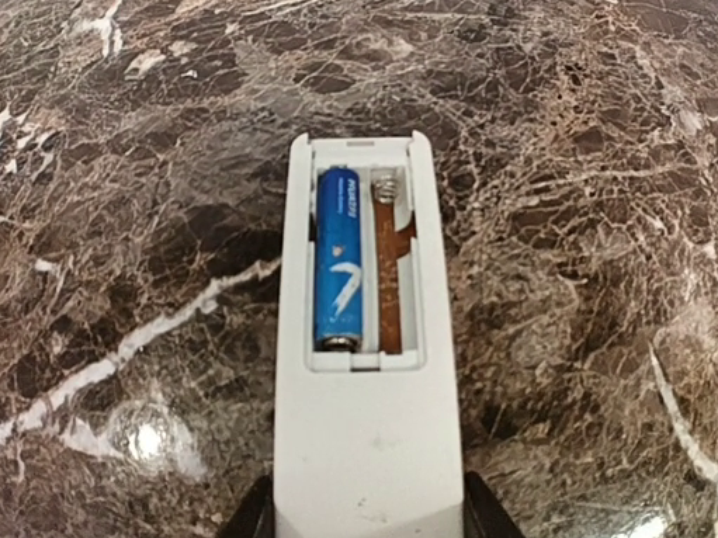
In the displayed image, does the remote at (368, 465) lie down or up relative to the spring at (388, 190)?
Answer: down
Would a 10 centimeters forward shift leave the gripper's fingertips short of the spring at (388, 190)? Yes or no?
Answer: no
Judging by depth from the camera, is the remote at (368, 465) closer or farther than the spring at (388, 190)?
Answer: closer
